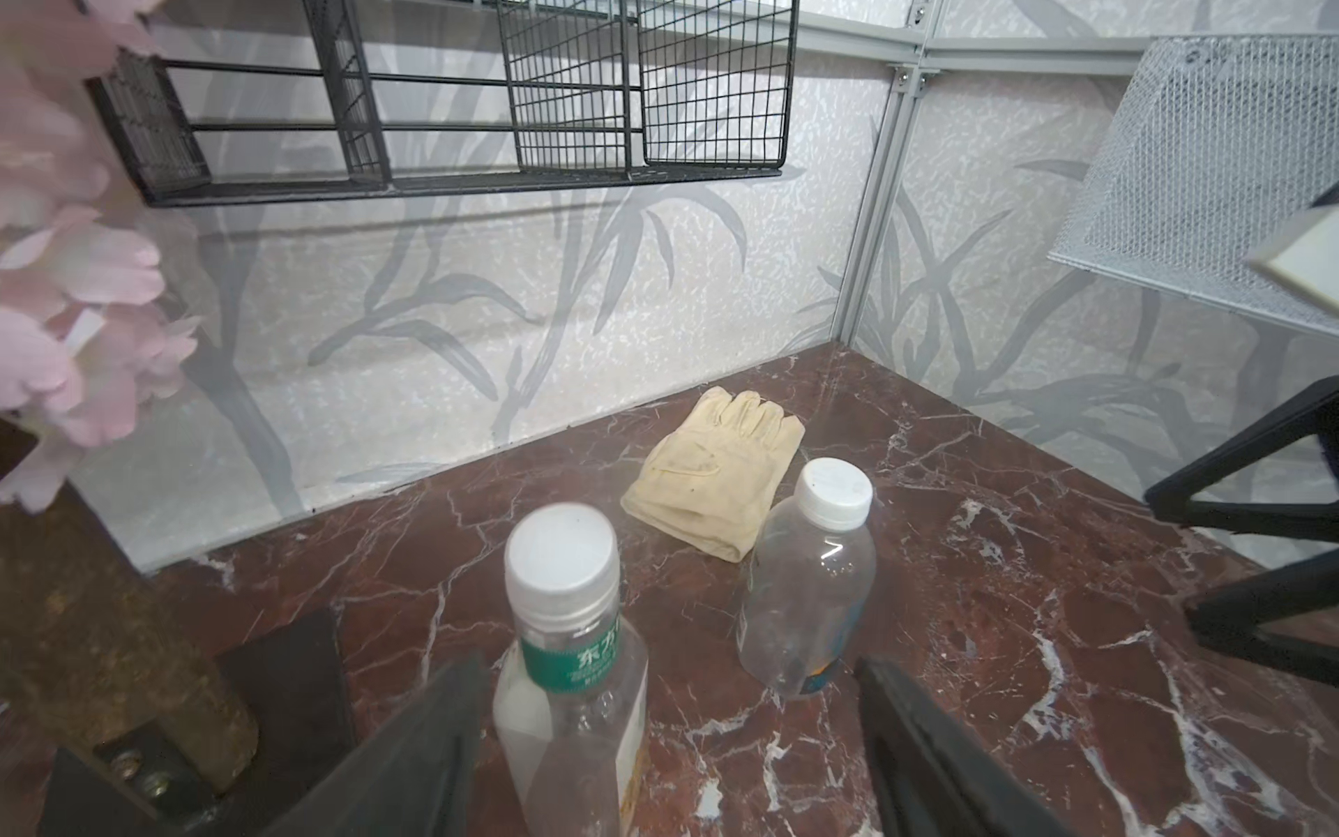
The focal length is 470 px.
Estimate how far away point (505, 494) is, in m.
0.473
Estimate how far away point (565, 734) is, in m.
0.186
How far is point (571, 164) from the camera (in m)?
0.438
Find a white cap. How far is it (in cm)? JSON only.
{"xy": [560, 559], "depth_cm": 16.2}
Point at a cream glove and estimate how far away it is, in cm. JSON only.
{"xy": [713, 472], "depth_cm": 50.6}
